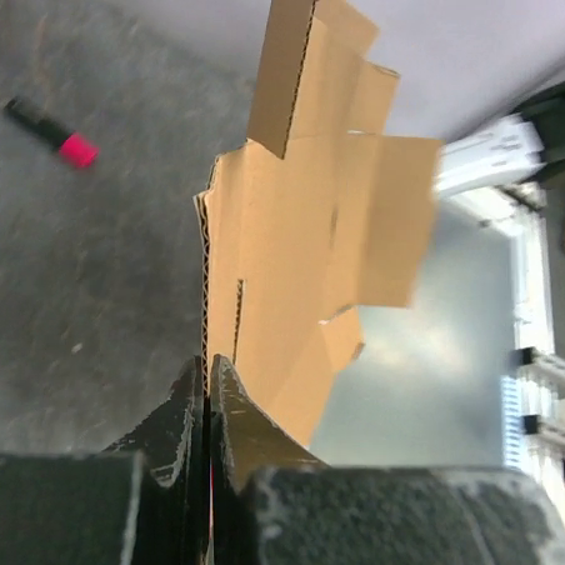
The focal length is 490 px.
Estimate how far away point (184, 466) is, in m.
0.069
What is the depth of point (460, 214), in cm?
84.4
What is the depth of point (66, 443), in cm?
45.9
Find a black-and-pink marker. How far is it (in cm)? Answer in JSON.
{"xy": [69, 144], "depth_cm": 54.6}
